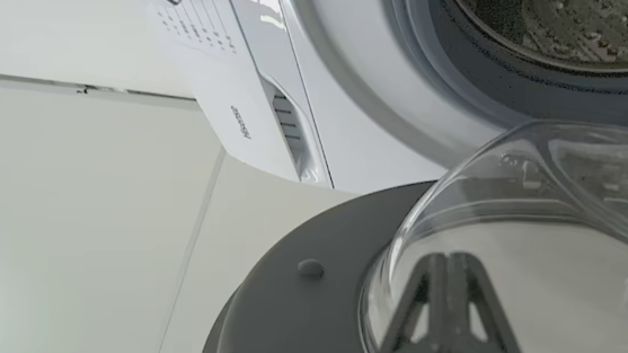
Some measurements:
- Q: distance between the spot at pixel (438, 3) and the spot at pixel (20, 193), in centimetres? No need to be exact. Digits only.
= 139
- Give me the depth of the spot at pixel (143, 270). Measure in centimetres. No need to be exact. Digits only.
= 140
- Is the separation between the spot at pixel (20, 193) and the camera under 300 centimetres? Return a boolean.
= True
